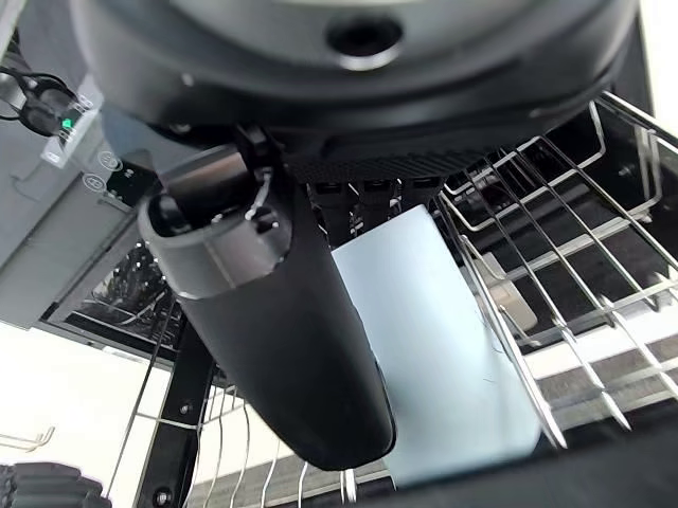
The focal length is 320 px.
Relative to the camera, the surface at (320, 307) sits at a depth of 0.070 m.
By my estimate, the surface at (199, 307) is 0.061 m from the camera.
From the viewpoint of this photo, the surface at (317, 424) is 0.085 m away.
